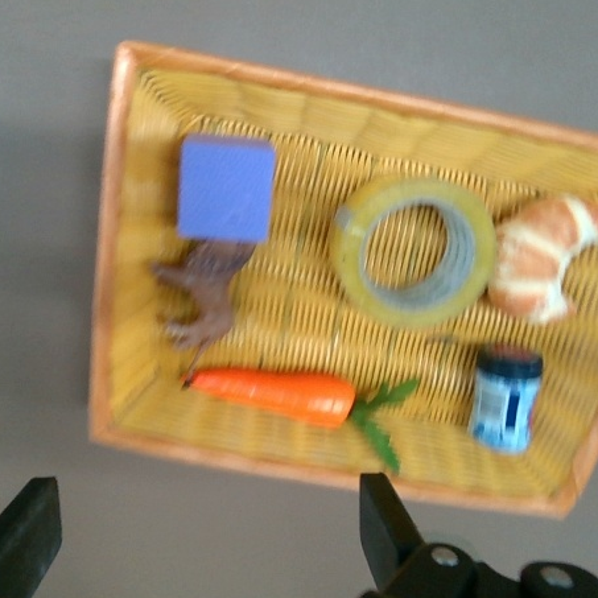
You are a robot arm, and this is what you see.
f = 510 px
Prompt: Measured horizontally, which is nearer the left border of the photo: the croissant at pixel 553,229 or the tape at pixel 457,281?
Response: the tape

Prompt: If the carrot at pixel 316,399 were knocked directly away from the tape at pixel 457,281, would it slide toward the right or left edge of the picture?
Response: left

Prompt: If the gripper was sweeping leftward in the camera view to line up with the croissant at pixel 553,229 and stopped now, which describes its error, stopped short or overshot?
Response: overshot

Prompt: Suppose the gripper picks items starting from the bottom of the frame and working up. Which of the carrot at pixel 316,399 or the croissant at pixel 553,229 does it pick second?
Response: the croissant

